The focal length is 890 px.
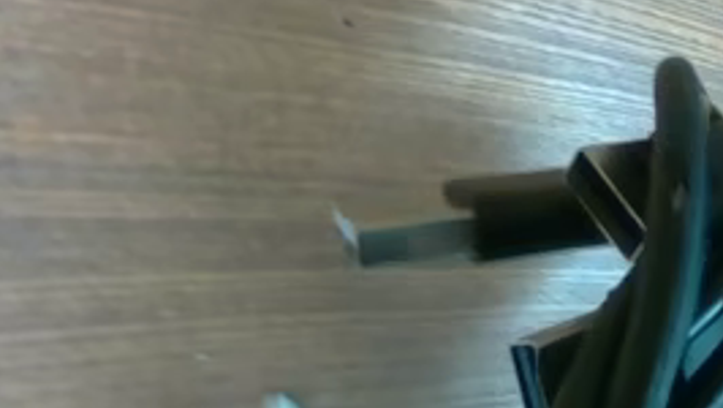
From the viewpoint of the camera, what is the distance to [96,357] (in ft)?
0.764

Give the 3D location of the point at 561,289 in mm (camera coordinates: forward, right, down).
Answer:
(300, 69, 30)

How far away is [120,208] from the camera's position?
0.231 meters

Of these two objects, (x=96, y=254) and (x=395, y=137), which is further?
(x=395, y=137)

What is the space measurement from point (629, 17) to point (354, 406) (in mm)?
162

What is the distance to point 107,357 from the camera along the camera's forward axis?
23.4cm

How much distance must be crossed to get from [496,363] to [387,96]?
9.6 cm

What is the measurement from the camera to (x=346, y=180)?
0.845 feet

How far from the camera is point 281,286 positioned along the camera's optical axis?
0.828ft

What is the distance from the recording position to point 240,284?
9.72 inches

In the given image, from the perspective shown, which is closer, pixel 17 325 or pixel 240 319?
pixel 17 325

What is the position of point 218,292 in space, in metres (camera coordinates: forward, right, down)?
(0.245, -0.036, 0.023)

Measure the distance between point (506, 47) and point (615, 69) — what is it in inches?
1.89

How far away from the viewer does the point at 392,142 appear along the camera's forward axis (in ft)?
0.864

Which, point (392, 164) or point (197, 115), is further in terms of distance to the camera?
point (392, 164)

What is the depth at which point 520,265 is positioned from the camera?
11.41 inches

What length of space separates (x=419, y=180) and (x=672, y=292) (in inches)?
7.50

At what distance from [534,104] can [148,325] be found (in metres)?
0.135

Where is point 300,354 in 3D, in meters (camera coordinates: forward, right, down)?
(0.258, -0.016, 0.043)

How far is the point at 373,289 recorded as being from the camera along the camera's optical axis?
26.6 cm

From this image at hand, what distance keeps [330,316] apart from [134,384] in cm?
5.5
